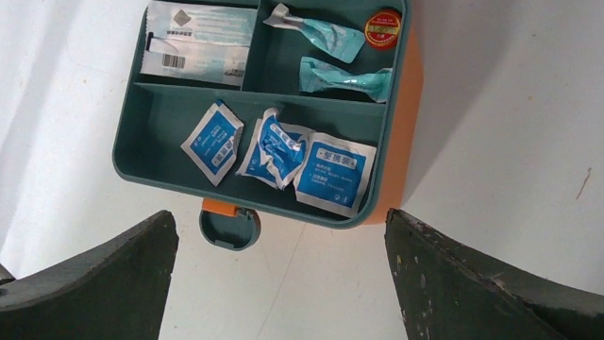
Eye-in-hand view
Prompt: The white-and-teal pack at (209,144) sits toward which compass direction, west or east, if this photo was taken with the camera level and looking south?
Response: East.

Prompt: Between the white-and-teal pack and the image centre, which has the larger pixel x-coordinate, the object or the centre?
Response: The centre.

